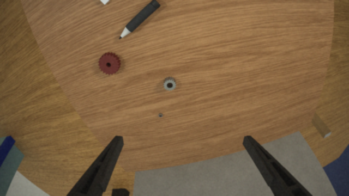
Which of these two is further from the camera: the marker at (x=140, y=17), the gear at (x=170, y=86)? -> The gear.
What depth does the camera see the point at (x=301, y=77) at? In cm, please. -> 36.1 centimetres.
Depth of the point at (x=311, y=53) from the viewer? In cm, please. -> 31.8 centimetres.
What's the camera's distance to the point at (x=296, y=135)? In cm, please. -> 57.6 centimetres.
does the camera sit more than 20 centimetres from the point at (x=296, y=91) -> Yep.
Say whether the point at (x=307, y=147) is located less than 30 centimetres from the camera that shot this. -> Nope.
